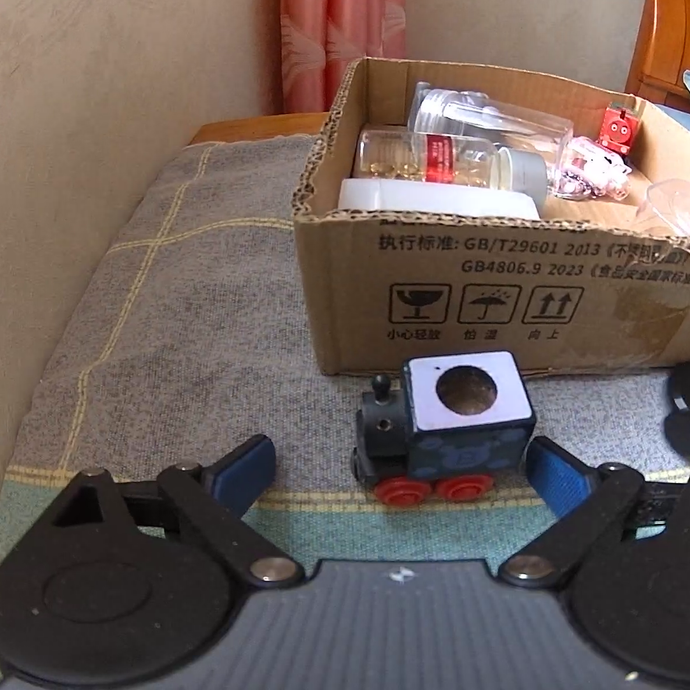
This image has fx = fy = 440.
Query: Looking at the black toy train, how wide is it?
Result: 49 millimetres
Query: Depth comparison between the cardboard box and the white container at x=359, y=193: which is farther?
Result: the white container
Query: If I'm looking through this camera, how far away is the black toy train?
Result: 111 millimetres
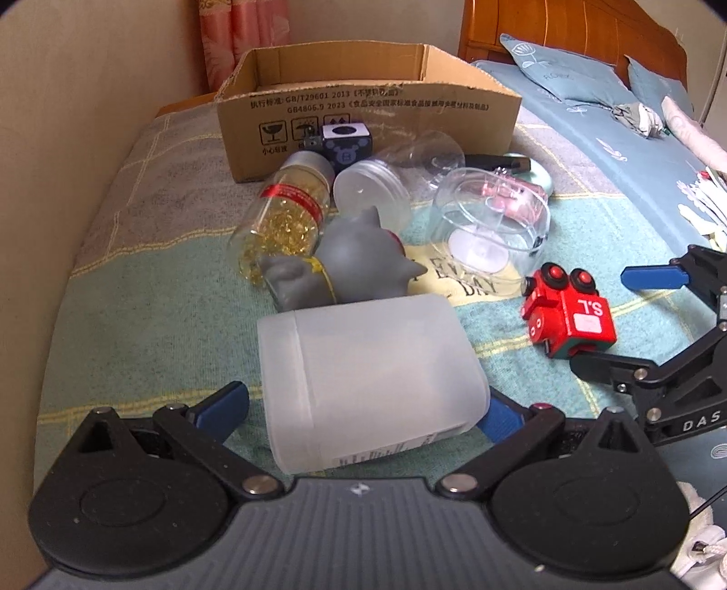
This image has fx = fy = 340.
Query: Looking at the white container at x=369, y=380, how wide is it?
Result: 87 millimetres
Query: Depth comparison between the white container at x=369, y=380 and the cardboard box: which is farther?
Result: the cardboard box
